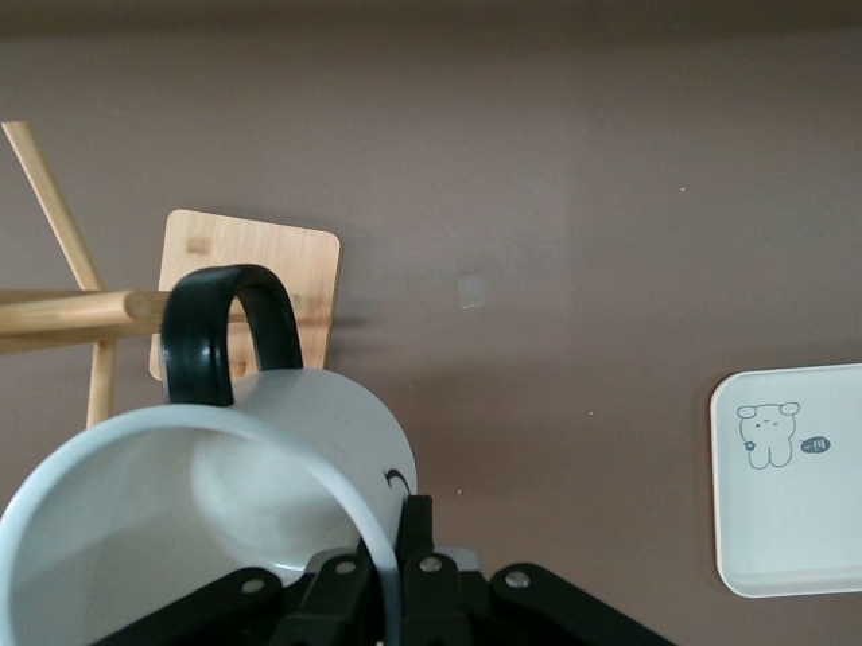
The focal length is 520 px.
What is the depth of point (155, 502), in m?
0.176
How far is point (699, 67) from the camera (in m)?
0.476
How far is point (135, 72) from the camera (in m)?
0.475
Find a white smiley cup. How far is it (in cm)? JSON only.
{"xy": [271, 470], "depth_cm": 20.3}
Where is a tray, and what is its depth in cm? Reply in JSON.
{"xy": [785, 424], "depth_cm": 49.4}
